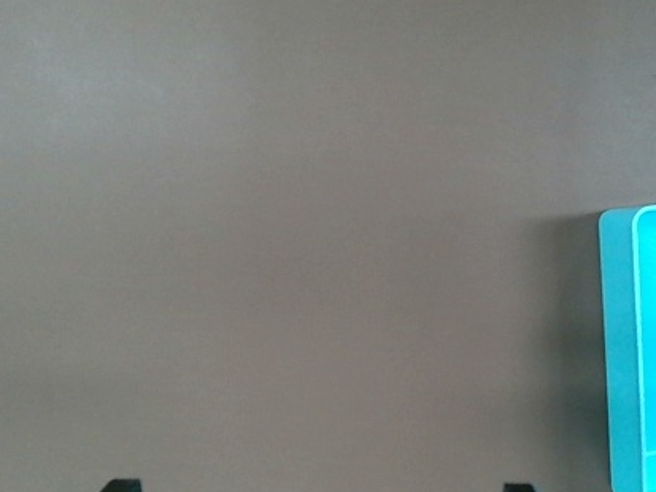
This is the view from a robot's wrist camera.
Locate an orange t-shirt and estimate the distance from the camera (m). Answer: This image doesn't seem to have an orange t-shirt in it.
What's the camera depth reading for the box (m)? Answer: 0.556m
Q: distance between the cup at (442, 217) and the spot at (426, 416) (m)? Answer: The camera can't see the cup from here.
